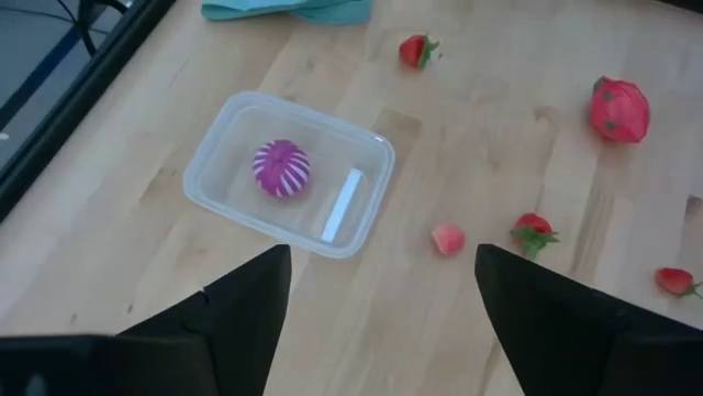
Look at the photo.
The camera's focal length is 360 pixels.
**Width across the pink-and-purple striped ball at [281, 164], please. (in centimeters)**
~5.6 cm

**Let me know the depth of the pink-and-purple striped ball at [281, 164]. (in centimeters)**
~33.1 cm

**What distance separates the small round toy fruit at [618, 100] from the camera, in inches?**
~14.2 in

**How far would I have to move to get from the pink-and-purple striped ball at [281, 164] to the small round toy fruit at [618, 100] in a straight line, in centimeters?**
~34.7 cm

